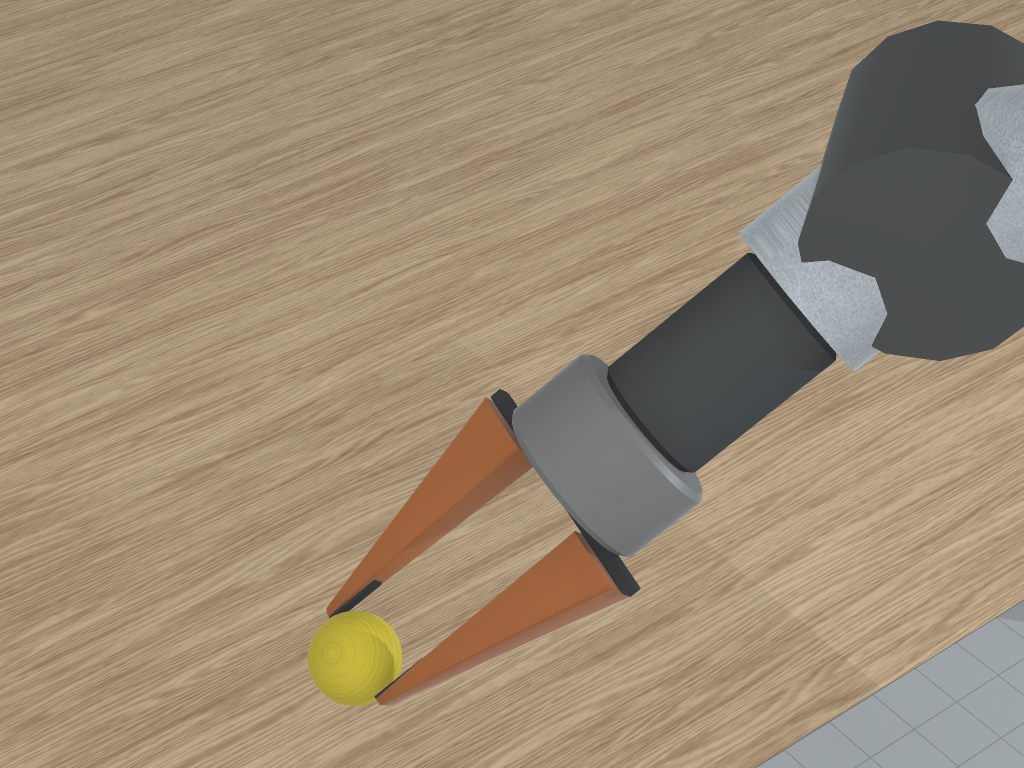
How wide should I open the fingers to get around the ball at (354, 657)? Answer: about 36 mm
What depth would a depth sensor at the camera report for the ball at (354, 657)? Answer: about 741 mm
